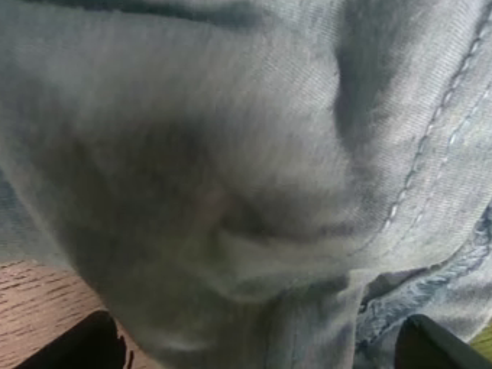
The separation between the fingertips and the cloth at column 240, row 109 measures 4.7 cm.
